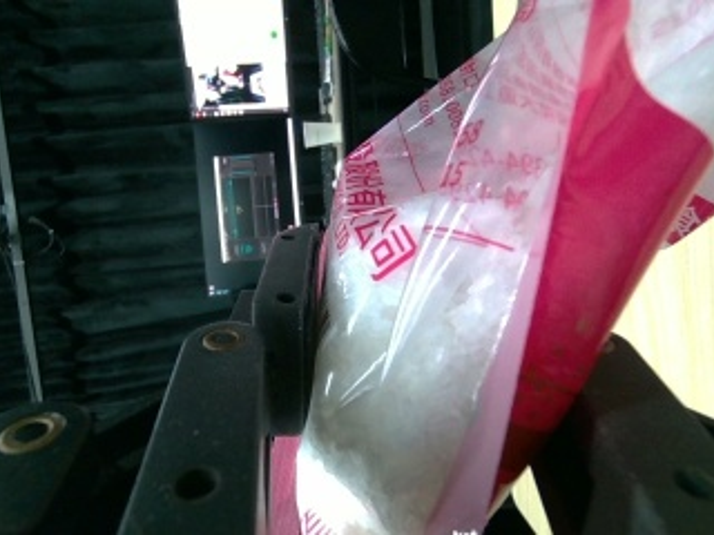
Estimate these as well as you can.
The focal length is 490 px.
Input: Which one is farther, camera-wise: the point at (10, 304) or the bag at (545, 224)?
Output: point at (10, 304)
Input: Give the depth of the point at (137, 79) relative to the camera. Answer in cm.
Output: 185.2
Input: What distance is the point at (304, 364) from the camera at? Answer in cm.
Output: 7.9
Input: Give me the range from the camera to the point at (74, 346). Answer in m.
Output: 1.961
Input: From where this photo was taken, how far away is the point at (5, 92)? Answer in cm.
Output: 182.8
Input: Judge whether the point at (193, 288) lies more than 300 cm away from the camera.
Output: no
